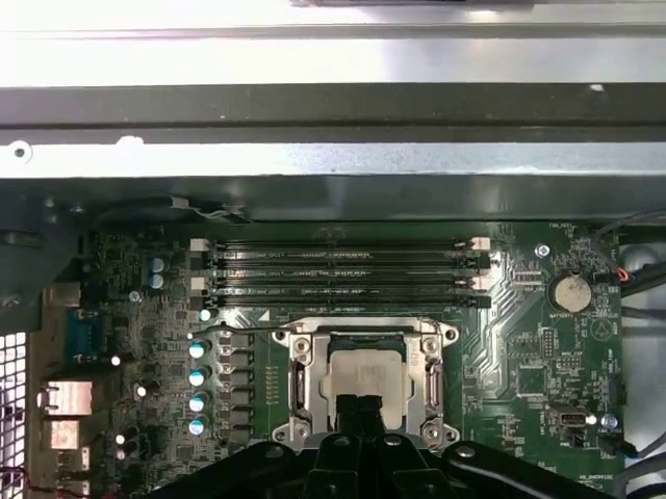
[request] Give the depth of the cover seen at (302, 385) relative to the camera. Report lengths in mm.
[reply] Its depth is about 223 millimeters.
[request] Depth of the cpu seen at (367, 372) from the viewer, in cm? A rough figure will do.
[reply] 22 centimeters or so.
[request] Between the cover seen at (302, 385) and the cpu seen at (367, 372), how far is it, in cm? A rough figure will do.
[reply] Estimated: 4 centimeters.
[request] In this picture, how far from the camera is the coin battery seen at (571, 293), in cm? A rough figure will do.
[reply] It's 22 centimeters away.
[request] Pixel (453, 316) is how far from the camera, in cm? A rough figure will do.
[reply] The depth is 23 centimeters.
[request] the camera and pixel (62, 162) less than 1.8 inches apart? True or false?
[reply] False.
